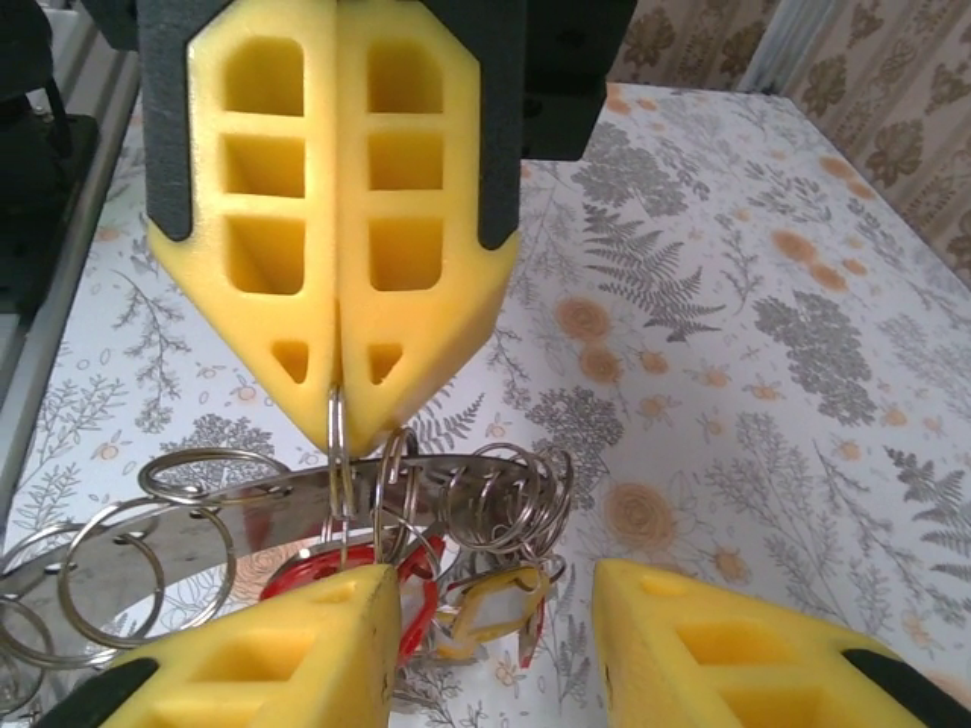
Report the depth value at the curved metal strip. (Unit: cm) 12.8
